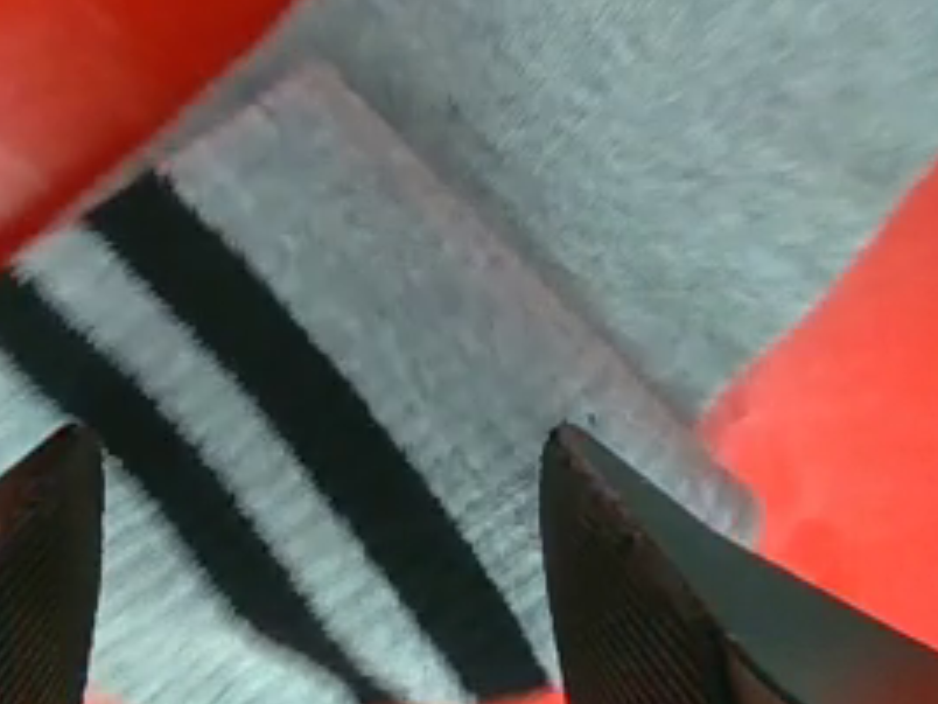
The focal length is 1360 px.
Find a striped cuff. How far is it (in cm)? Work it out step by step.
Location: (320, 376)
Opposite edges: (59, 236), (517, 694)
Apparent span = √((517 - 59)² + (694 - 236)²) = 648 px
Physical span ≈ 8.2 cm
Depth = focal length × physical span / apparent span = 1360 × 8.2 / 648 = 17.2 cm
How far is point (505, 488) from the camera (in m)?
0.165
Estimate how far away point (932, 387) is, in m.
0.186
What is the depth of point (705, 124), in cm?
16.5
